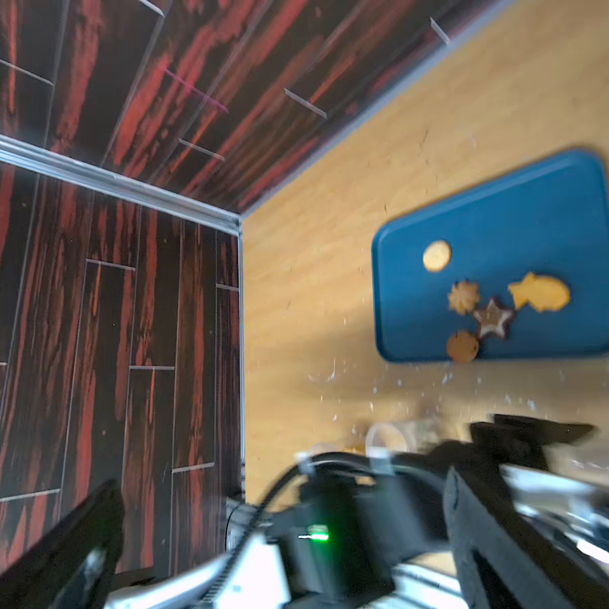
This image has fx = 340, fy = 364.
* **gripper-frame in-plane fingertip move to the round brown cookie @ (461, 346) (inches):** right 9.3, then down 6.5
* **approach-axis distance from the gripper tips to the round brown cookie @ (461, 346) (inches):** 12.7
